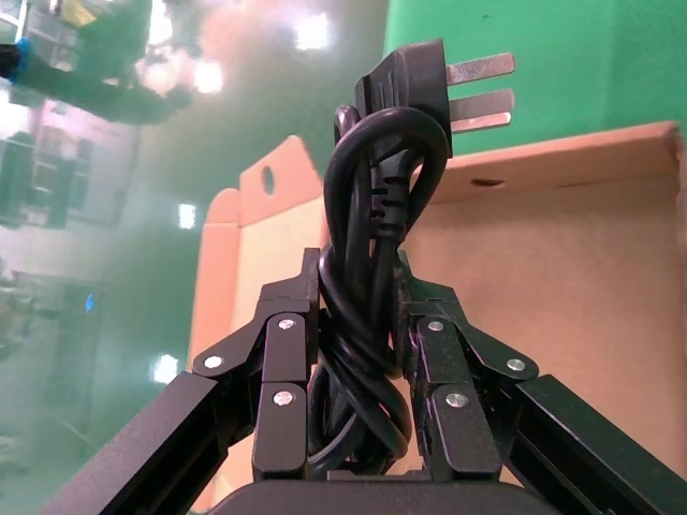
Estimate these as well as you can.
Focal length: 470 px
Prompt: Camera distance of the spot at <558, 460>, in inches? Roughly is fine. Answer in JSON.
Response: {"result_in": 4}

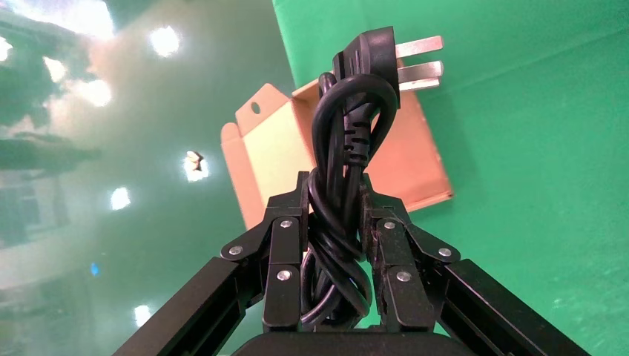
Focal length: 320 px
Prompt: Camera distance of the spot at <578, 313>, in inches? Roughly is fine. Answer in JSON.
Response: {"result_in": 16}

